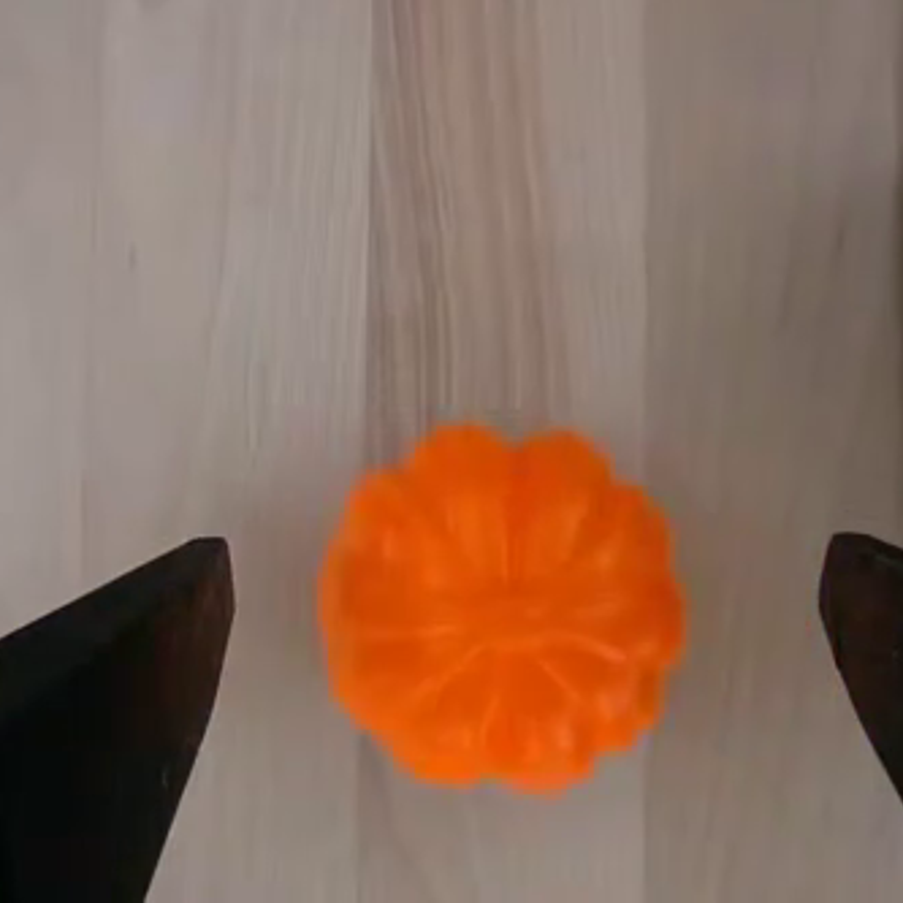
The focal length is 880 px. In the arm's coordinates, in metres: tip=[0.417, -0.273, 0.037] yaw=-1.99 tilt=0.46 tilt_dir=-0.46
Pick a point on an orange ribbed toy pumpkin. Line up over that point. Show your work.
Orange ribbed toy pumpkin: pixel (503, 616)
Where the gripper would land: (504, 576)
Offset right in the image: about 0.000 m
Offset up in the image: about -0.004 m
Image right, in the arm's axes = (cos(yaw), sin(yaw)) = (cos(-1.99), sin(-1.99)) = (-0.407, -0.913)
Image up, in the arm's axes = (-sin(yaw), cos(yaw)) = (0.913, -0.407)
Move = offset right * image right + offset up * image up = 0.000 * (-0.407, -0.913) + (-0.004) * (0.913, -0.407) = (-0.004, 0.002) m
Target = tip + move = (0.417, -0.273) + (-0.004, 0.002) = (0.413, -0.271) m
Distance to move = sqrt((-0.004)^2 + 0.002^2) = 0.004 m
Lined up to begin with (within 0.02 m)? 0.004 < 0.02, so yes
